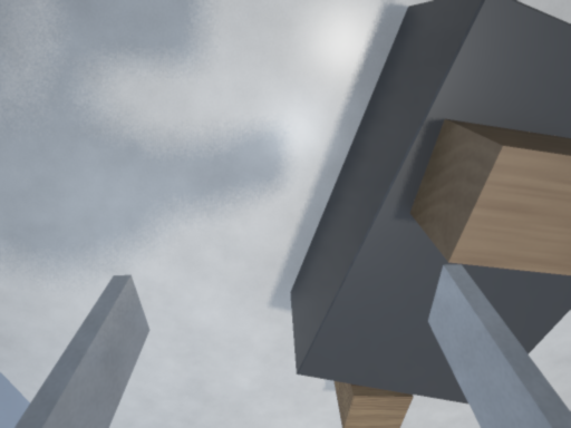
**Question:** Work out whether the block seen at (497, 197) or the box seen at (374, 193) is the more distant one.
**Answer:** The box

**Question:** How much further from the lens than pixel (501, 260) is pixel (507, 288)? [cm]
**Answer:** Roughly 5.7 cm

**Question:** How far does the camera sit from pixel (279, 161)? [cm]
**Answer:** Roughly 22.0 cm

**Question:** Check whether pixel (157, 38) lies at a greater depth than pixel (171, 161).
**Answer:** No

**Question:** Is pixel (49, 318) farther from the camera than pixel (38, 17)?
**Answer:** Yes

